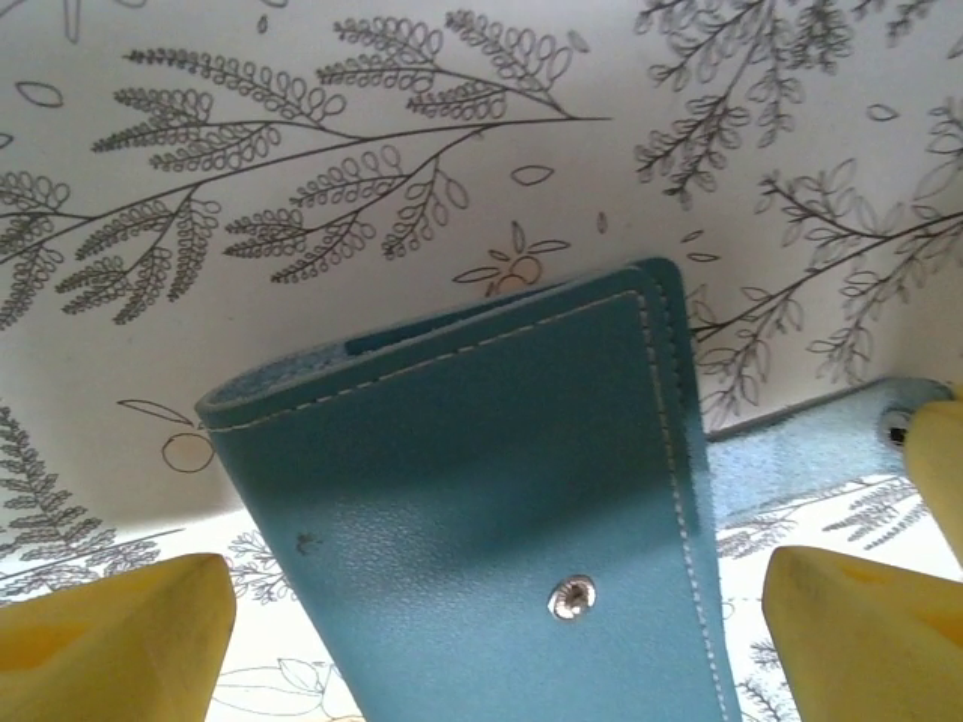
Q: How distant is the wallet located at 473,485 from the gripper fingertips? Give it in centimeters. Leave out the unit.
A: 1.7
